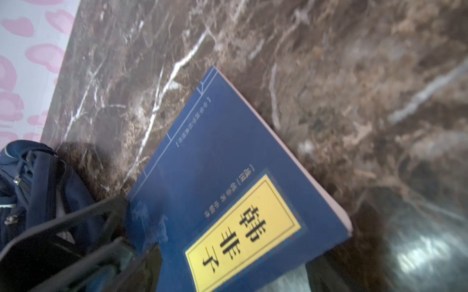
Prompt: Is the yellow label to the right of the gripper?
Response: Yes.

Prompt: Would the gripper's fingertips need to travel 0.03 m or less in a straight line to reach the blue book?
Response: Yes.

